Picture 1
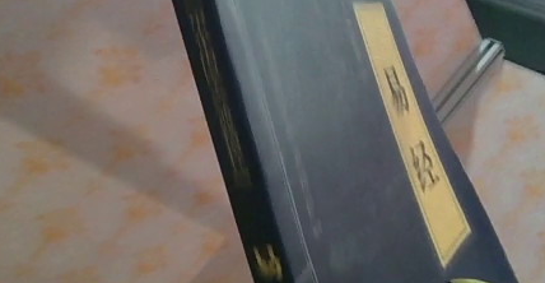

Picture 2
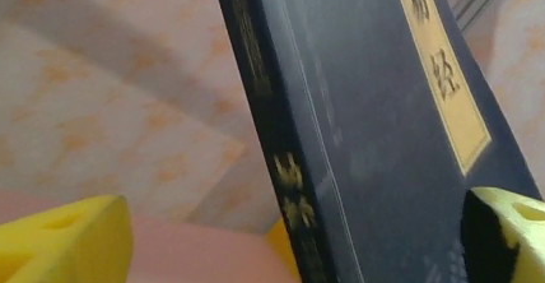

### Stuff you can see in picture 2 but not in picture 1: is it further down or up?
down

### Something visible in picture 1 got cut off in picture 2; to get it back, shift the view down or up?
up

